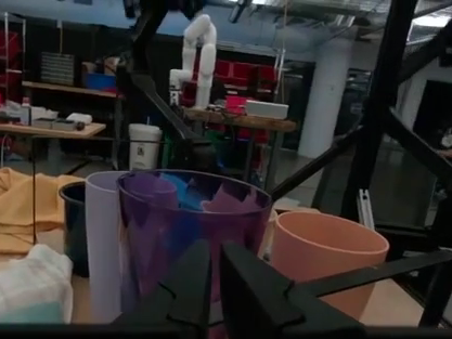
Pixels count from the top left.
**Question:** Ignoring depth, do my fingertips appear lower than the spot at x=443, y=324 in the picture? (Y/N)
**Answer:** N.

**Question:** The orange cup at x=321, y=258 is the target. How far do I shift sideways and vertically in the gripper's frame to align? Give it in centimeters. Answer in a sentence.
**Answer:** The alignment correction needed for the orange cup at x=321, y=258 in the gripper frame is 7.8 cm right and 6.1 cm down.

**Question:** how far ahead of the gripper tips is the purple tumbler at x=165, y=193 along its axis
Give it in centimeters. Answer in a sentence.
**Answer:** Projected onto the approach axis, the distance from the fingertips to the purple tumbler at x=165, y=193 comes to 14.0 cm.

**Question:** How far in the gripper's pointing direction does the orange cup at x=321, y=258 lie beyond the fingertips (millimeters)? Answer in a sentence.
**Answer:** Measured along the approach axis, the fingertips are short of the orange cup at x=321, y=258 by 109 mm.

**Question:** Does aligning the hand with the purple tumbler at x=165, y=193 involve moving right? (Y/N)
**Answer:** N

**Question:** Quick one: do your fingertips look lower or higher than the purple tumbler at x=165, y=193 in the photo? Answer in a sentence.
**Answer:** In the photo, the fingertips appear lower than the purple tumbler at x=165, y=193.

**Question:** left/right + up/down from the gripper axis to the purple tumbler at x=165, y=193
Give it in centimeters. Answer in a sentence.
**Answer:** The sideways and vertical offset from the gripper's axis to the purple tumbler at x=165, y=193 is 2.7 cm left and 2.7 cm down.

